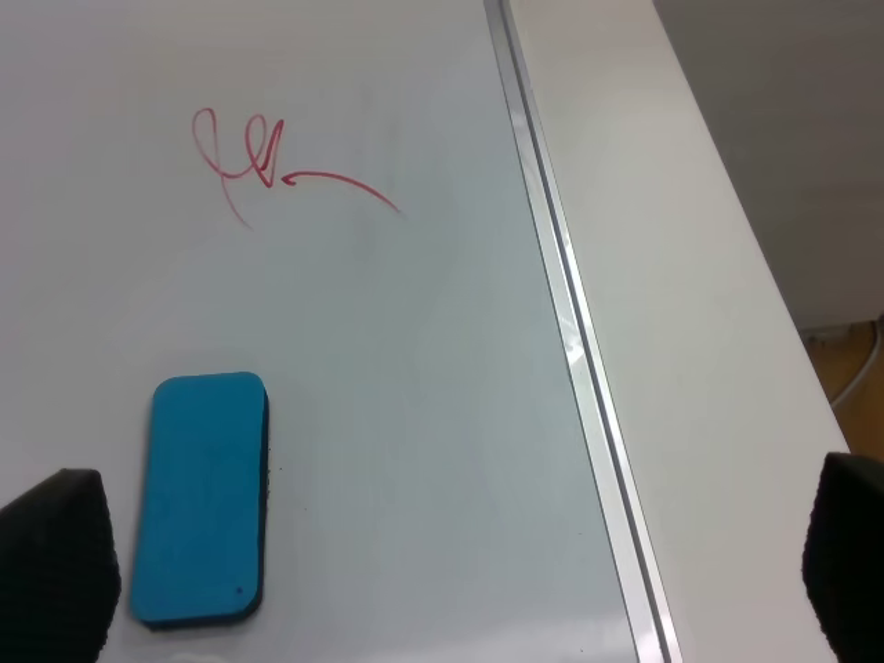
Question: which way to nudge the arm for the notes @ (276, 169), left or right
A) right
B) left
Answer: B

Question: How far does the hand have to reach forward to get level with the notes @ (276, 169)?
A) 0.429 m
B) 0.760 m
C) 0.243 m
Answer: A

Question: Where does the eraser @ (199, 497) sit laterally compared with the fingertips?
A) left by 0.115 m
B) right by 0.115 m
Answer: A

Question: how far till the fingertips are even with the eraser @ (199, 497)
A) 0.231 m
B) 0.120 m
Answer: A

